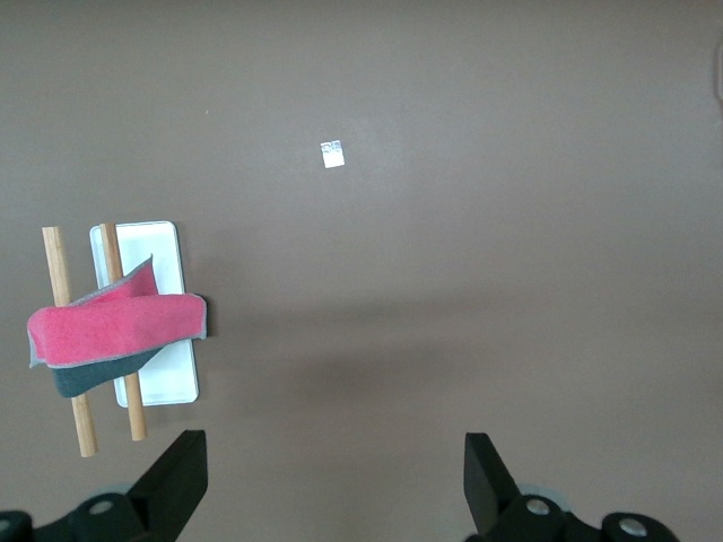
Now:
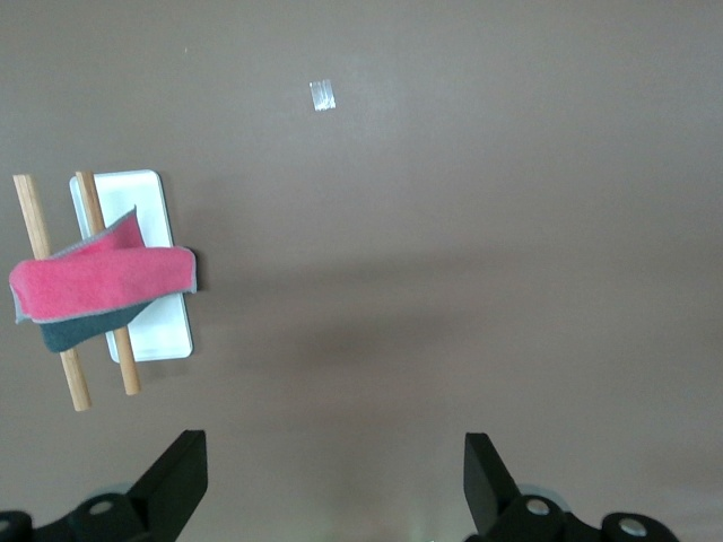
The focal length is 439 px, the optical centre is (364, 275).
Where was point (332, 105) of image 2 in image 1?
[341, 163]
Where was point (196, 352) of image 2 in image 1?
[201, 397]
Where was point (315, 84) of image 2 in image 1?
[326, 144]
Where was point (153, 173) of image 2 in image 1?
[169, 223]
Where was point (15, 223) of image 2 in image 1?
[34, 268]
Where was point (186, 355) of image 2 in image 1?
[192, 400]
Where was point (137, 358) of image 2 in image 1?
[144, 403]
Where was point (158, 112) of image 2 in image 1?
[178, 167]
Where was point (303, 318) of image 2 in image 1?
[308, 366]
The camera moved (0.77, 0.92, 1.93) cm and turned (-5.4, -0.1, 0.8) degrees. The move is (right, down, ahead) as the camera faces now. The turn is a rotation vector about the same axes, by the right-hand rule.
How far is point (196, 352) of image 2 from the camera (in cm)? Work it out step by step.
In image 1: (201, 397)
Lens distortion: small
Corrected for the turn = (201, 397) rotated by (5.4, 0.1, -0.8) degrees = (207, 356)
Shift in x = 207 - 196 = 11 px
Pixels from centre = 207 - 364 = -157 px
Depth = (focal length * move right - pixels from centre * move ahead) / shift = (439 * 0.77 - (-157) * 1.93) / 11 = (338.03 - (-303.01)) / 11 = 641.04 / 11 = 58.3 cm
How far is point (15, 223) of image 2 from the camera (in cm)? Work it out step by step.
In image 1: (34, 268)
Lens distortion: small
Corrected for the turn = (34, 268) rotated by (5.4, 0.1, -0.8) degrees = (33, 231)
Shift in x = 33 - 15 = 18 px
Pixels from centre = 33 - 364 = -331 px
Depth = (focal length * move right - pixels from centre * move ahead) / shift = (439 * 0.77 - (-331) * 1.93) / 18 = (338.03 - (-638.83)) / 18 = 976.86 / 18 = 54.3 cm
